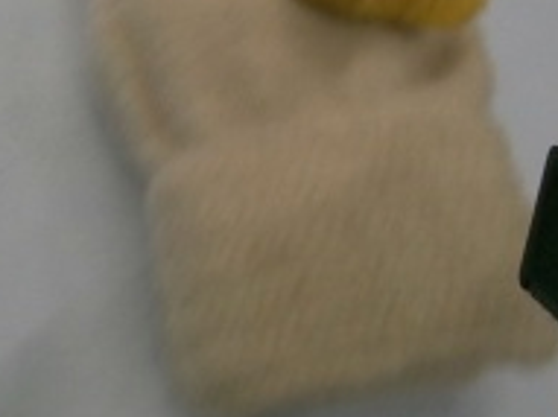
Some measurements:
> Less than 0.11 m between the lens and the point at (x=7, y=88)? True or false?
false
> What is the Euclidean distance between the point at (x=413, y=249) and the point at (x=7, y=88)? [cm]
About 11.2 cm apart.
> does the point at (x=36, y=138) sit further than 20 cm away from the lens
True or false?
false
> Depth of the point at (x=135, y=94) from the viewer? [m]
Estimated at 0.137 m.
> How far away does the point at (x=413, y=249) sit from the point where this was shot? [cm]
Approximately 12.9 cm.
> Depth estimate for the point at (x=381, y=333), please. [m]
0.126 m or so.
